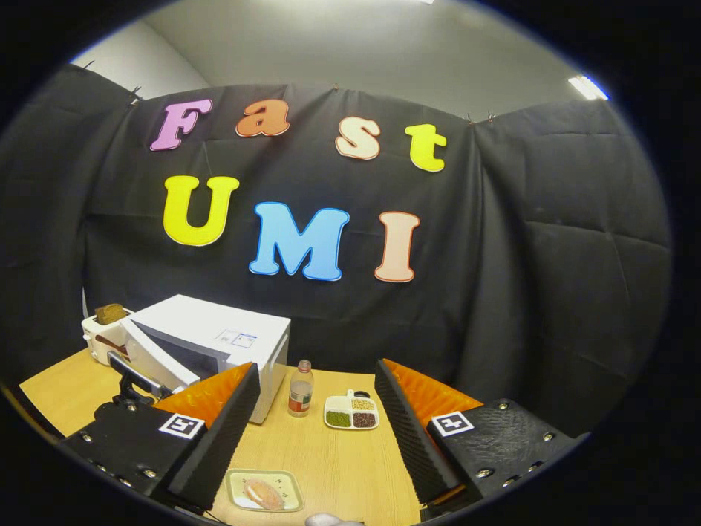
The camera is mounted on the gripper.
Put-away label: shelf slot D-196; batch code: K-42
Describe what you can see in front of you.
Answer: A wooden table holds a white microwave with its door open, a bottle, a divided dish of small foods and a tray with a pinkish item on it. Behind it hangs a dark curtain decorated with large colourful letters. Your two gripper fingers, black with orange parts, reach in from the lower edges.
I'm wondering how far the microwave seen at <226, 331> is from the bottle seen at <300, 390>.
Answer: Approximately 24.6 centimeters.
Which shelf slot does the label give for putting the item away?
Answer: Shelf slot D-196.
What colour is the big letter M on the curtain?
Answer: Blue.
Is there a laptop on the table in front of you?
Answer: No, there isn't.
